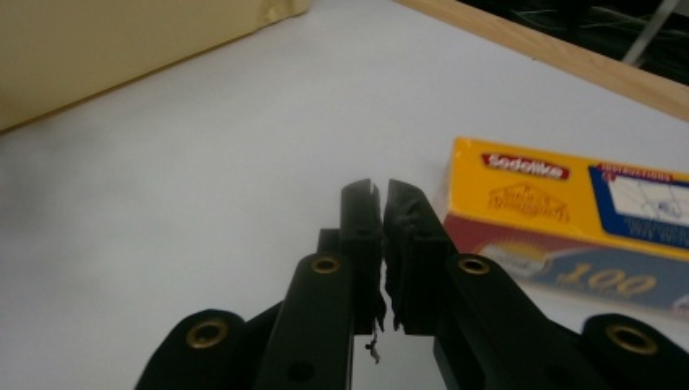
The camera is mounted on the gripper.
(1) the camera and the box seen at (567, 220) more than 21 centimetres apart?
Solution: No
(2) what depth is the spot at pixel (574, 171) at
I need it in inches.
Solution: 6.8 inches
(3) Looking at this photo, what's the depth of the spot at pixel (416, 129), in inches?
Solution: 10.6 inches
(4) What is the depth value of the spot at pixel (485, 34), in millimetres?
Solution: 373 millimetres
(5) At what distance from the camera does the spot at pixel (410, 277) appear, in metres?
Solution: 0.080 metres
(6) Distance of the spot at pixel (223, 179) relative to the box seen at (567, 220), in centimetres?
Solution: 19.9 centimetres
